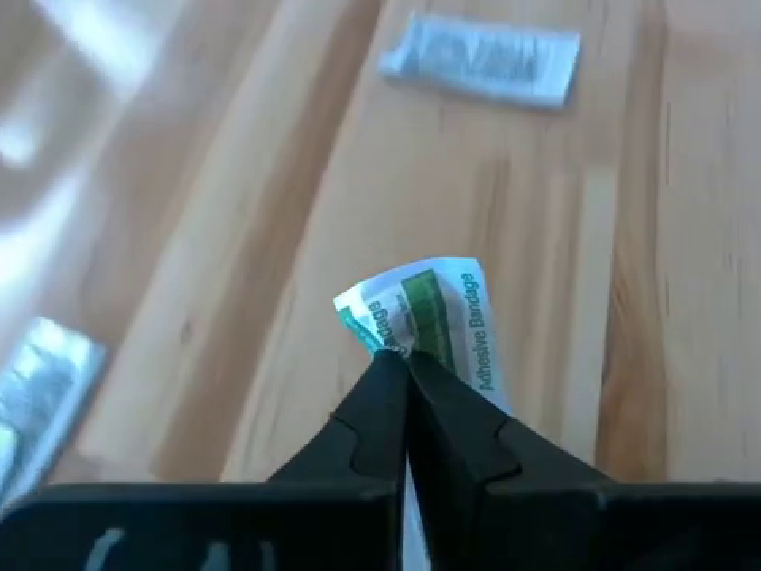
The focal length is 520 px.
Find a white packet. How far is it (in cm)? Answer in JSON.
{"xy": [501, 62], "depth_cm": 17.5}
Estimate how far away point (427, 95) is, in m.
0.175
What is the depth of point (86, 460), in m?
0.142
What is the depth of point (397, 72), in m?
0.181
